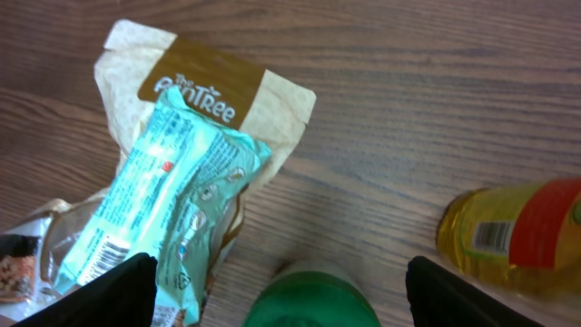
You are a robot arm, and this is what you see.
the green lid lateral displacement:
right by 0.4 inches
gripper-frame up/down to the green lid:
down by 1.1 inches
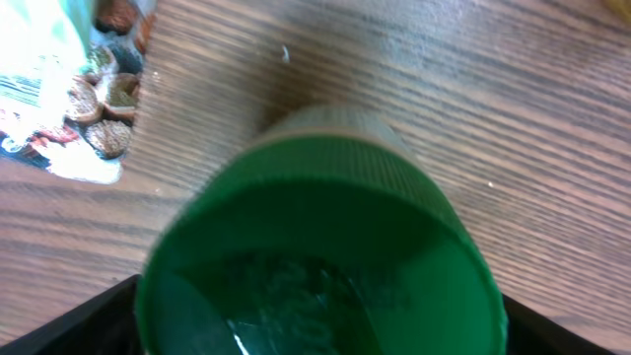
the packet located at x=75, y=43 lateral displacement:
left by 2.4 inches
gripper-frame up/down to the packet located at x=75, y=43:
up by 2.7 inches
